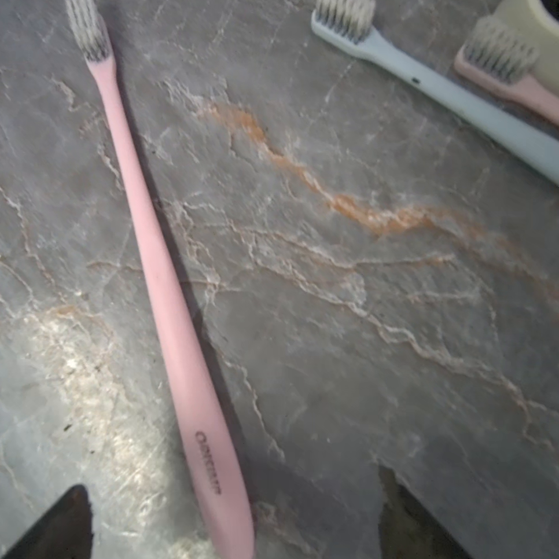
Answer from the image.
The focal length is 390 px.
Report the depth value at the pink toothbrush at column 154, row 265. 13.2 centimetres
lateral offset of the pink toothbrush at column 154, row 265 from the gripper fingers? 2.7 centimetres left
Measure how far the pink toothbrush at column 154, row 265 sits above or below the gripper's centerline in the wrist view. 3.6 centimetres up
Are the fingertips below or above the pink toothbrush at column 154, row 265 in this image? below
